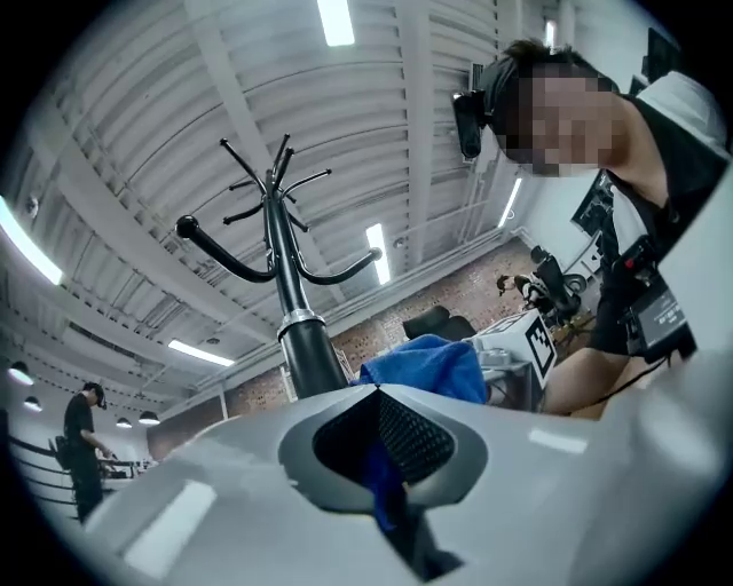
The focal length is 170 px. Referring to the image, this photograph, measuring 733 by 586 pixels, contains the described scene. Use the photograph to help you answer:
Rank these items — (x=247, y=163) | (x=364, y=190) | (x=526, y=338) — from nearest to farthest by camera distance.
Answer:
(x=526, y=338) → (x=247, y=163) → (x=364, y=190)

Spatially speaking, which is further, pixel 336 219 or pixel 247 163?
pixel 336 219

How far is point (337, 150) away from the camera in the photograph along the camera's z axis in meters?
1.496

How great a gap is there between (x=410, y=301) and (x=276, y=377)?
324.8cm

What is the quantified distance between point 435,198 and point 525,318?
10.313 feet

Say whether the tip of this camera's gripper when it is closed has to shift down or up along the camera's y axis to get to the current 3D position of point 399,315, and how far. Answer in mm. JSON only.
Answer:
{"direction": "down", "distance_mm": 264}

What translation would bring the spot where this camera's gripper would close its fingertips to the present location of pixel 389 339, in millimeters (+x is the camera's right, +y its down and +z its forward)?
(304, 707, 3133)

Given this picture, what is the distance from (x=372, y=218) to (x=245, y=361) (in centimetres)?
372.3

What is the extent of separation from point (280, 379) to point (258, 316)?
139.6cm

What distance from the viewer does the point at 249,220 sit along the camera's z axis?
161.5 cm

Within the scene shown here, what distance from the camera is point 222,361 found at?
227.9 centimetres

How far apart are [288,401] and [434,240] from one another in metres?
4.417

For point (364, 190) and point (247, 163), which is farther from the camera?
point (364, 190)

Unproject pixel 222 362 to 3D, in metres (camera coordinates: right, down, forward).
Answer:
(-2.568, 1.068, 2.297)

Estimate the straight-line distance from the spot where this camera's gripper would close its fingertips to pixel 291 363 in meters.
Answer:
0.094

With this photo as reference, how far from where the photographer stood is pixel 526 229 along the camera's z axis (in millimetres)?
3506

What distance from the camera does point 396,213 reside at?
8.375 feet

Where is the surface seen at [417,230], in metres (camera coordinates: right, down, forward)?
(0.715, -1.131, 2.664)

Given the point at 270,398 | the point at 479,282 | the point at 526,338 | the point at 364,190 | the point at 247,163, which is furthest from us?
the point at 479,282

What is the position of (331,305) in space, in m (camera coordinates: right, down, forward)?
(-0.895, 0.115, 3.618)

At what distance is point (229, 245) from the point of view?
1.686 m

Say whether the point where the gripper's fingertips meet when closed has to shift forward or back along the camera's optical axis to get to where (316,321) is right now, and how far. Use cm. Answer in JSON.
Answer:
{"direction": "forward", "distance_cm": 6.5}

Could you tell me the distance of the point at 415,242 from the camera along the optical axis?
9.674ft

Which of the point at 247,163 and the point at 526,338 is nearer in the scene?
the point at 526,338

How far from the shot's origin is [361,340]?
3318 millimetres

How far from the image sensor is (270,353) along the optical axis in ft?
10.662

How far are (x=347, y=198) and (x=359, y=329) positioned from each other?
237.4 cm
